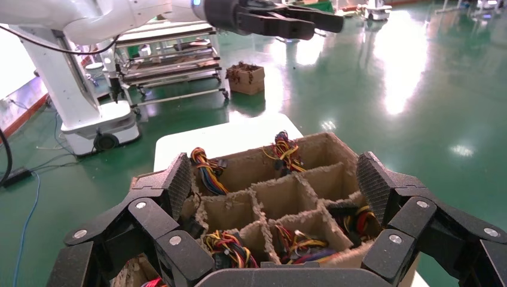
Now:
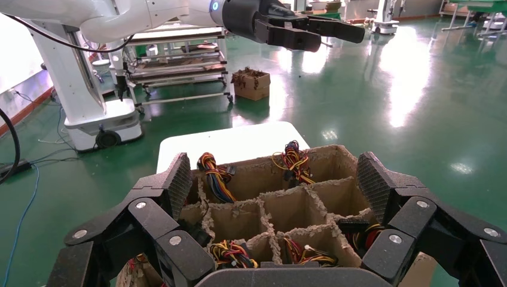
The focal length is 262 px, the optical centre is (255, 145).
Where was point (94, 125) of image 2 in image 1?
[91, 129]
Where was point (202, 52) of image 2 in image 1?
[195, 49]
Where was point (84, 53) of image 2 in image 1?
[76, 57]
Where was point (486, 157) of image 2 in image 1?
[484, 138]
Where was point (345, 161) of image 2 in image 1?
[335, 147]
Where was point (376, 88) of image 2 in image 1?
[372, 75]
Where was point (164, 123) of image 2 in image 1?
[161, 122]
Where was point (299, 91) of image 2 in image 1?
[295, 82]
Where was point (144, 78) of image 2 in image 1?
[138, 78]
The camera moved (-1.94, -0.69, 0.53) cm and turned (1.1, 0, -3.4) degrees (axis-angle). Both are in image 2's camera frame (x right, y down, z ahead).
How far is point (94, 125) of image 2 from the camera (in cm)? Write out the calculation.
Match in image 1: (91, 129)
Lens distortion: small
Corrected for the turn = (91, 129) rotated by (-1.1, 0, 3.4) degrees = (92, 124)
Parallax in x = 92 - 94 = -2 px, too small to triangulate
Estimated depth ≈ 237.5 cm
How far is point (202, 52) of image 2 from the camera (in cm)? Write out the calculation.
Match in image 1: (195, 49)
Lens distortion: small
Corrected for the turn = (195, 49) rotated by (-1.1, 0, 3.4) degrees = (201, 51)
Parallax in x = 201 - 202 = -1 px, too small to triangulate
Estimated depth ≈ 383.7 cm
